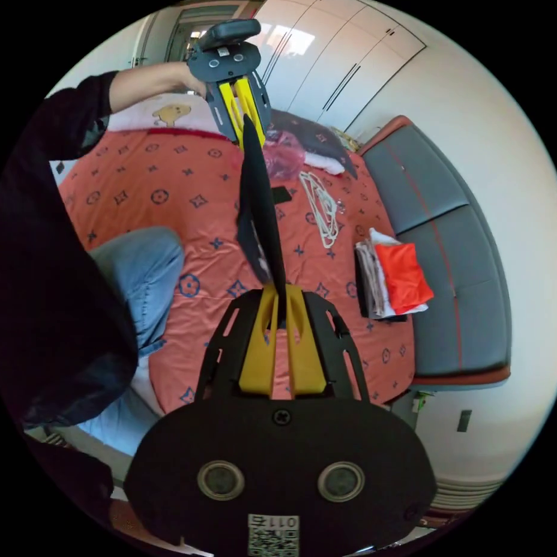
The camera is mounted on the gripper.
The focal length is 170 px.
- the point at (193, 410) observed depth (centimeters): 4
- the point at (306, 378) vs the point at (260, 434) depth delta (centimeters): 2
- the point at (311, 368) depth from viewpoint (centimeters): 6
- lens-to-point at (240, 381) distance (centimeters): 6
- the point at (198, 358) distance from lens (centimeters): 44
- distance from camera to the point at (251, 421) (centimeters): 4
